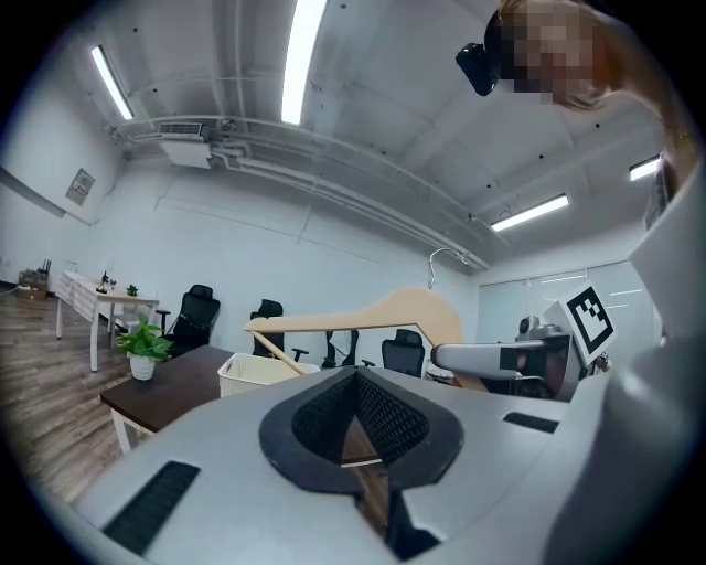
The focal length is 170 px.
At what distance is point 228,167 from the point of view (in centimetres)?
180.0

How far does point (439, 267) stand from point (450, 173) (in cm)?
185.5

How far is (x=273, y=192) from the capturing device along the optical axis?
2.398 metres

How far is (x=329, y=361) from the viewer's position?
182.3cm

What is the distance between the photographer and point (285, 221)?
2.412m

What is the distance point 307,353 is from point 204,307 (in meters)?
1.480

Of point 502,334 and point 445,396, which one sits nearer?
point 445,396

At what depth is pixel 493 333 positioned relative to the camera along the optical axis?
105.16 inches

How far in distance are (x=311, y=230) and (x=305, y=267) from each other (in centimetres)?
62.6

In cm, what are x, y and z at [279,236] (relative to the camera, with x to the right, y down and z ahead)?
(-109.5, -73.2, 235.4)

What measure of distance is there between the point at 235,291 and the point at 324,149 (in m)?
2.540

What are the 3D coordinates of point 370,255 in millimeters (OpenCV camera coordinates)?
(303, -502, 2789)

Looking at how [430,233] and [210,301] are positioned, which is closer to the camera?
[210,301]

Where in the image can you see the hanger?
(370, 321)

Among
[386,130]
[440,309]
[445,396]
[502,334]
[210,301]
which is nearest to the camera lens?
[445,396]

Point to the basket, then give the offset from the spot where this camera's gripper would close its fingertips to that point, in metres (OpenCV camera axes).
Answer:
(255, 374), offset (-0.432, 0.340, 0.511)

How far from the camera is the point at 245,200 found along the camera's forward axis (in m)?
2.229

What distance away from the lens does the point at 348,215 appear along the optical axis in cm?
277.6

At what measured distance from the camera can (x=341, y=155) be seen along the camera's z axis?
2.380 m
